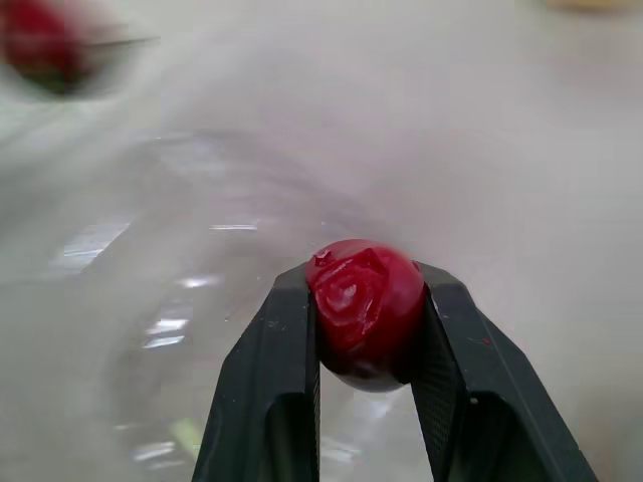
**distance the surface at (279, 294) and the surface at (260, 375)
Give it in mm. Return JSON.**
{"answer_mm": 17}

**distance the surface at (338, 341) and the surface at (182, 314)
Give it in mm. Return JSON.**
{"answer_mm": 155}

**How far is the surface at (338, 341) from where the picture was taken? Give it in mm. Return JSON.**
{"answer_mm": 70}

**Find the depth of the surface at (260, 375). Give it in mm. Return JSON.**
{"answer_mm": 60}

